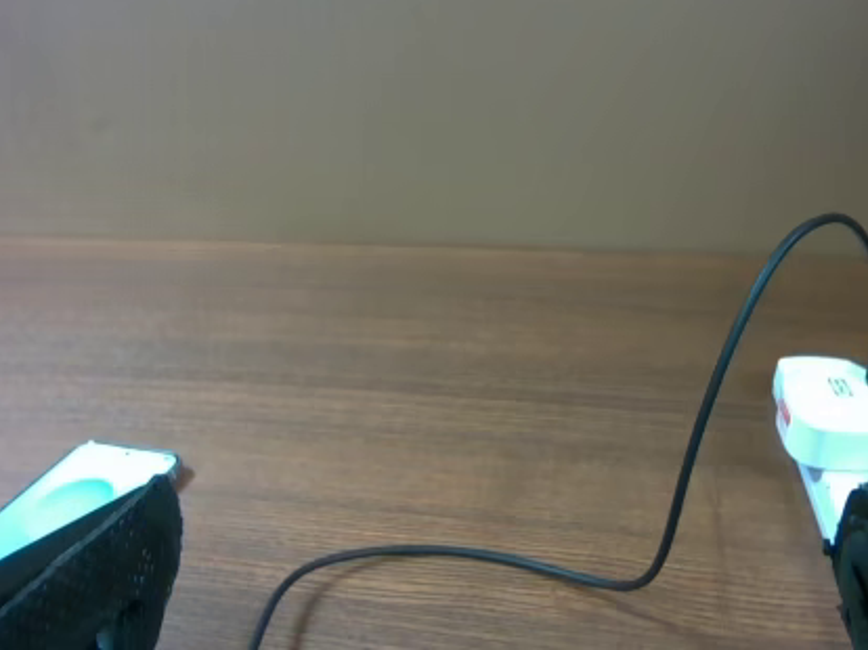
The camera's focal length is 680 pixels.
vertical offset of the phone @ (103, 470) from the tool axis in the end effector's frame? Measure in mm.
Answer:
You'd move 180 mm down.
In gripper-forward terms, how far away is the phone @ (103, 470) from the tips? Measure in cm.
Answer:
Looks like 21.5 cm.
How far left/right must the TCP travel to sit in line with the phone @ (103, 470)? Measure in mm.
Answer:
It comes to 221 mm left.
